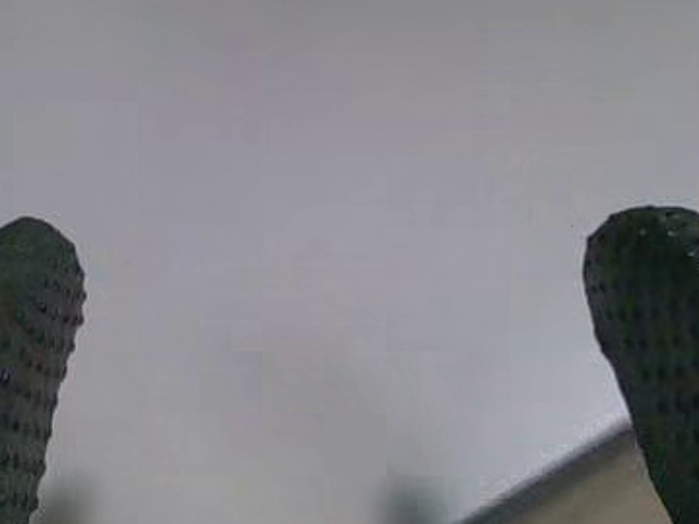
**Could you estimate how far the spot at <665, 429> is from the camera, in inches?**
3.5

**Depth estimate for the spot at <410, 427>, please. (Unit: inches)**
7.5

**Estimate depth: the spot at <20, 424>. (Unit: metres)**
0.078

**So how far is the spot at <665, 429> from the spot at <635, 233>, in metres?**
0.023

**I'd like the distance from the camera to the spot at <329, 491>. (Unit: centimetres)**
17.4

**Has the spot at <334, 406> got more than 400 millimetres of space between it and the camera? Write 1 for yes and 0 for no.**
0

